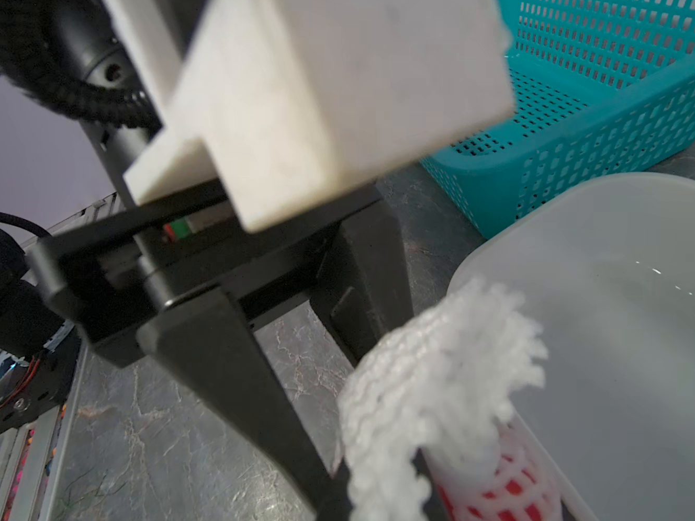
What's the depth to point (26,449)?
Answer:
The depth is 0.349 m.
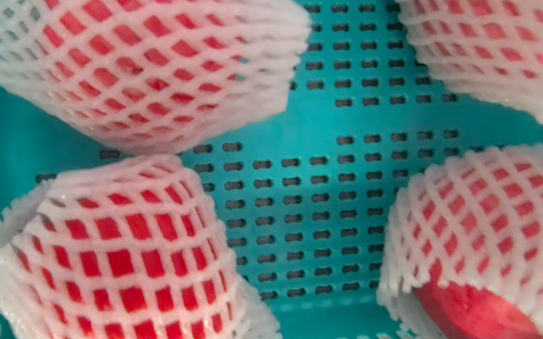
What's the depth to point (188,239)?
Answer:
The depth is 0.119 m.
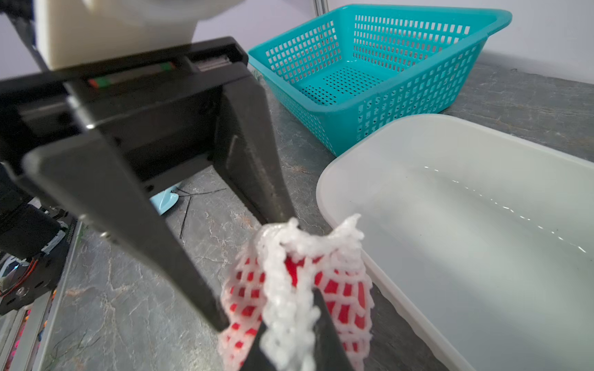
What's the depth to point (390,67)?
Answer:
The depth is 0.420 m.
